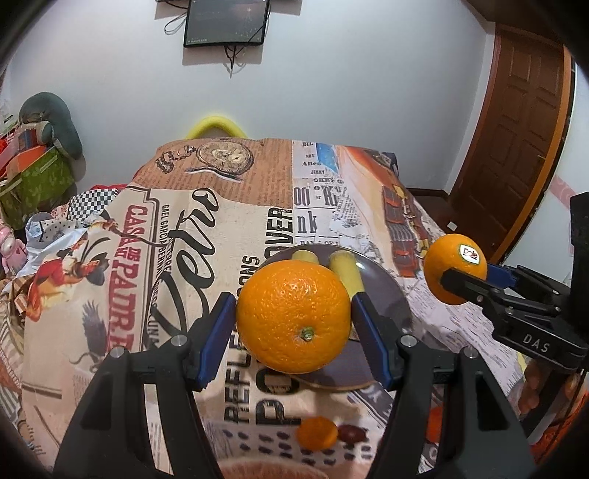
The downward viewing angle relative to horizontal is 41°.
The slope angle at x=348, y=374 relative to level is 29°.
